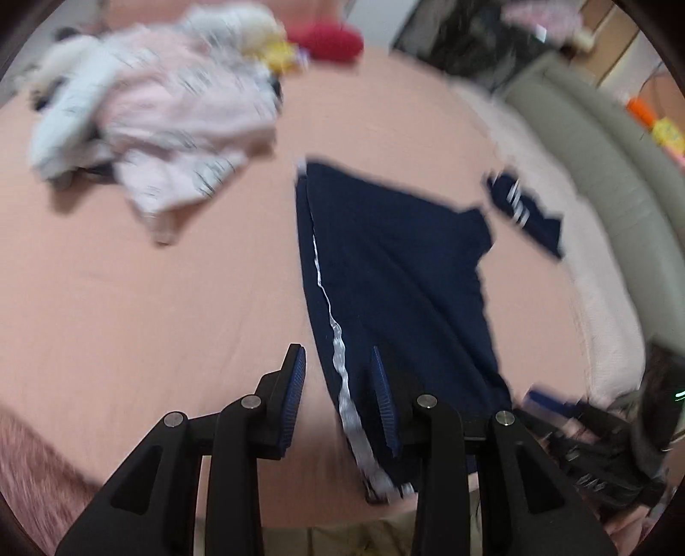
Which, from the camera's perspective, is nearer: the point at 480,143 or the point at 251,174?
the point at 251,174

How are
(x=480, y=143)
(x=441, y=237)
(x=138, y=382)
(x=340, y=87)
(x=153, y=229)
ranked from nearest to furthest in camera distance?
(x=138, y=382)
(x=153, y=229)
(x=441, y=237)
(x=340, y=87)
(x=480, y=143)

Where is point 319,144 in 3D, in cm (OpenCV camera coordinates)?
(-1.9, -15.9, 26.8)

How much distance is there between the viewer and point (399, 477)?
131 mm

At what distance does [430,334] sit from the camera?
0.621ft

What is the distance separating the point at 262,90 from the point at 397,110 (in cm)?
32.5

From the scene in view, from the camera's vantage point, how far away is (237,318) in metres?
0.154

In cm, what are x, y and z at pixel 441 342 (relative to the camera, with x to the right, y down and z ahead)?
(8.0, 4.3, 18.8)

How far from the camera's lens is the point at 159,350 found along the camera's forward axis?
12.6 centimetres

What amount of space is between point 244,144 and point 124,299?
16.3cm

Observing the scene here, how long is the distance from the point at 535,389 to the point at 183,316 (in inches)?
9.78

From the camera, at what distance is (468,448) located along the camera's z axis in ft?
0.205

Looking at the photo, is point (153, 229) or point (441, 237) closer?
point (153, 229)

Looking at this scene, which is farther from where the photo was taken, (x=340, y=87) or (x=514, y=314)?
(x=340, y=87)

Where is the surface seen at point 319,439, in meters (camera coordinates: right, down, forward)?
(-0.010, 0.091, 0.138)

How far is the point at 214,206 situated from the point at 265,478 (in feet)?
0.624

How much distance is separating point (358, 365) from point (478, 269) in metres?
0.198

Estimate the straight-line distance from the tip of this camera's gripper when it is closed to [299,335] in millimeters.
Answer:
41

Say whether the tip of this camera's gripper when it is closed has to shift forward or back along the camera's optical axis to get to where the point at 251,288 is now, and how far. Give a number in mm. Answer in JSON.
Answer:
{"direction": "forward", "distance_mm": 36}

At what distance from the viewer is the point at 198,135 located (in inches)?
6.52

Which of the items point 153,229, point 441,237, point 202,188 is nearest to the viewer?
point 153,229

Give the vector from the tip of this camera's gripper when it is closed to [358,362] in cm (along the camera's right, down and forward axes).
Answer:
(1.4, 1.3, 2.8)

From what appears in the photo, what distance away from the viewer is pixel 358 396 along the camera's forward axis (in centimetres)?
14.9

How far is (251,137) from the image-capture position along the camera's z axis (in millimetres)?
203

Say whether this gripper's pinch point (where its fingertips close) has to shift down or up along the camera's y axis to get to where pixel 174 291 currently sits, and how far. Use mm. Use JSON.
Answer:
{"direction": "up", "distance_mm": 31}

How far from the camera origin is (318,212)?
207mm

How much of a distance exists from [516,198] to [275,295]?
17.85 inches
